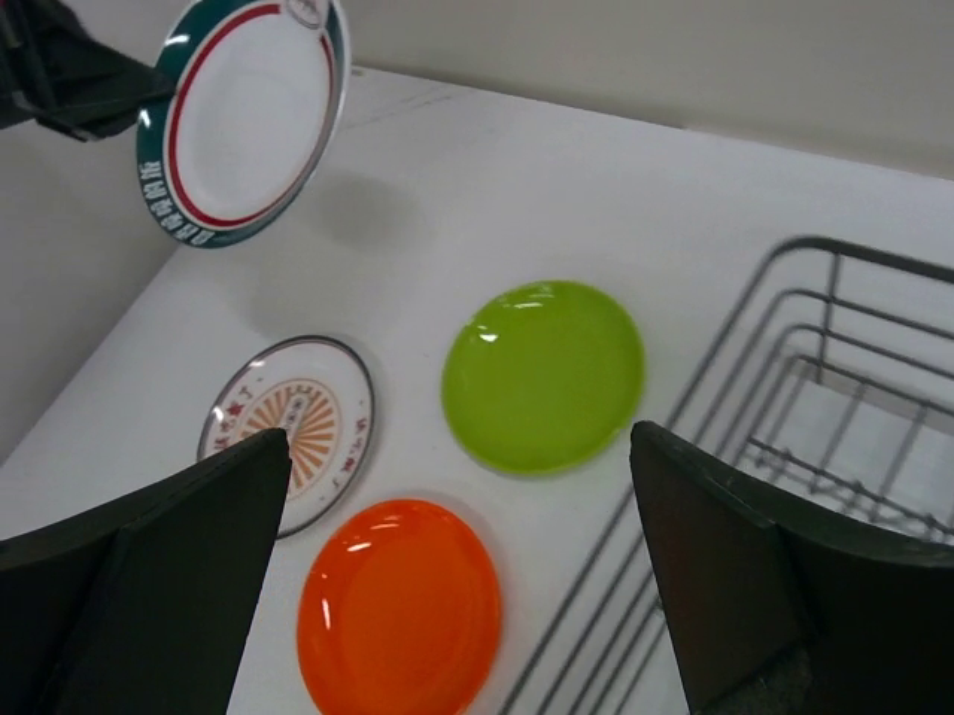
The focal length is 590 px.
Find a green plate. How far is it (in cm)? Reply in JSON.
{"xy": [544, 371], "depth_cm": 43.4}
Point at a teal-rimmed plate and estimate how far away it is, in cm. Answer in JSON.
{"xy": [230, 149], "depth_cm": 40.9}
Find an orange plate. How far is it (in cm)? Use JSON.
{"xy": [398, 611], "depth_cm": 39.6}
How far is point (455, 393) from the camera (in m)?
0.450
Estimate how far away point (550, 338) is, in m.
0.443
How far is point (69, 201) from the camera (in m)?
0.633
